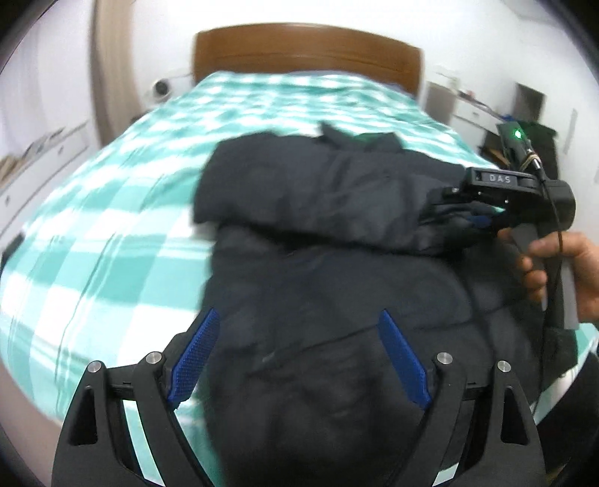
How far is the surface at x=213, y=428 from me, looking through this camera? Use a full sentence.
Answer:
The surface at x=213, y=428 sits 11.0 centimetres from the camera.
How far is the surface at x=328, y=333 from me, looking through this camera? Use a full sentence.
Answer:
The surface at x=328, y=333 sits 15.5 centimetres from the camera.
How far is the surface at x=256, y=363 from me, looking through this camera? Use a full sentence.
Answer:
The surface at x=256, y=363 sits 13.7 centimetres from the camera.
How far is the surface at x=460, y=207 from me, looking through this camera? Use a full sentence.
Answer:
The surface at x=460, y=207 sits 20.2 centimetres from the camera.
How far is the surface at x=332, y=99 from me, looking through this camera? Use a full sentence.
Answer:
The surface at x=332, y=99 sits 115.0 centimetres from the camera.
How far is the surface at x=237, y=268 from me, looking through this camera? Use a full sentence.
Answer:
The surface at x=237, y=268 sits 20.2 centimetres from the camera.
